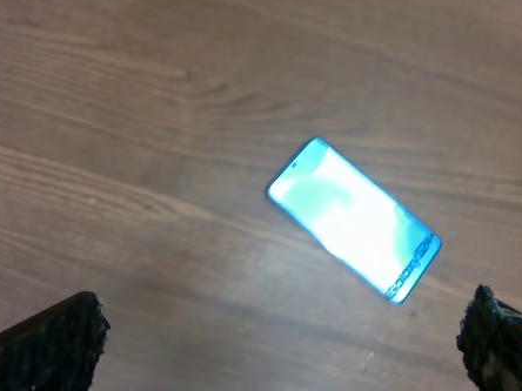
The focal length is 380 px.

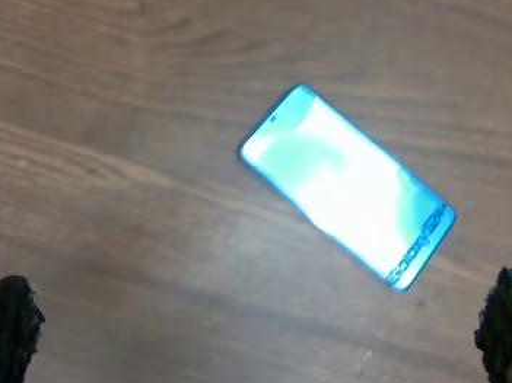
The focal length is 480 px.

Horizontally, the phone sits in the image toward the right.
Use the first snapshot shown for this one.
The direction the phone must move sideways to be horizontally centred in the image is left.
